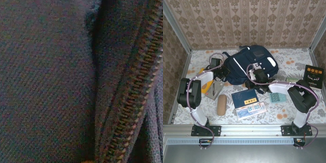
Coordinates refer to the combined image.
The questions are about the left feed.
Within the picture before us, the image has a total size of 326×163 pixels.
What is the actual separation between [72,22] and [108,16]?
0.036 ft

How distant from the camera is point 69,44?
8.1 centimetres

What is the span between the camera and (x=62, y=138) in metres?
0.087

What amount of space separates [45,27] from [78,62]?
1.5 cm

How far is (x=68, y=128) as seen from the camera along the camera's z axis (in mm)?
86

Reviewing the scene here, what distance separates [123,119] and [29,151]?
3.7 cm

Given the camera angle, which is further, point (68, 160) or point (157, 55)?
point (68, 160)

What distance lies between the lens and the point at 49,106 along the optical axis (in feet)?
0.280

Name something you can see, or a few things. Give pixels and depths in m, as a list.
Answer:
- black zip track (139, 84): 0.068 m

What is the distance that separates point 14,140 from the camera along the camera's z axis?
0.294 ft

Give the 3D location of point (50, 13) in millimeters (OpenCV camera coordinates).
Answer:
(-9, -20, 81)

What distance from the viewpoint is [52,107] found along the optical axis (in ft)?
0.279

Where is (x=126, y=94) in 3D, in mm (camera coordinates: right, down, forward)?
(12, 3, 69)

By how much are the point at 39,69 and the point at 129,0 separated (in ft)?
0.113

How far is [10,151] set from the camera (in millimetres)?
91

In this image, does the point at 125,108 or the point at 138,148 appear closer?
the point at 125,108

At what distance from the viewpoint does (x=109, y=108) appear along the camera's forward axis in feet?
0.243
